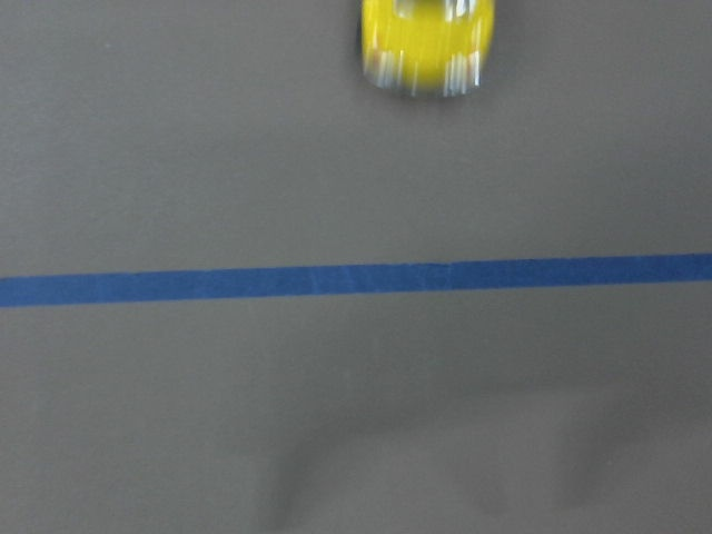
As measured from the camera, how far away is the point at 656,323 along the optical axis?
0.20 m

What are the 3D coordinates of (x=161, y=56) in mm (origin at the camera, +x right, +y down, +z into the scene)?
(-76, -84, 202)

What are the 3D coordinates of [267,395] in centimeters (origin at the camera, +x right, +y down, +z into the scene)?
(-3.1, 4.4, 18.0)

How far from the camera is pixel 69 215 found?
187mm

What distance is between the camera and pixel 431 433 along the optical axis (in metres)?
0.18

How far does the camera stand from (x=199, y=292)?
0.18 m

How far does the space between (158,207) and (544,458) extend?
166 mm

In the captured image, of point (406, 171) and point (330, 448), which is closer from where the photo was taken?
point (330, 448)

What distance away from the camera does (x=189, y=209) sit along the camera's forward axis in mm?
191

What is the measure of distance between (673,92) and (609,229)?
69mm

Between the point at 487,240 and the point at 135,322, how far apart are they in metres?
0.13

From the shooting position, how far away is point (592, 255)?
7.81 inches

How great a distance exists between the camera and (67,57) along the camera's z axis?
19.9 centimetres

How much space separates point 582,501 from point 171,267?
167 mm

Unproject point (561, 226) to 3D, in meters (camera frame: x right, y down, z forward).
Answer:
(0.079, -0.017, 0.200)

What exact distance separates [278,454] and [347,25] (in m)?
0.17

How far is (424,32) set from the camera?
19.1 centimetres

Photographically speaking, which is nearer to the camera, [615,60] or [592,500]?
[592,500]

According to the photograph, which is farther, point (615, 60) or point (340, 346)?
point (615, 60)

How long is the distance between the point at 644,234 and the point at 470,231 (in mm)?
70

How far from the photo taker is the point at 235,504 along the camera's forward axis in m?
0.17
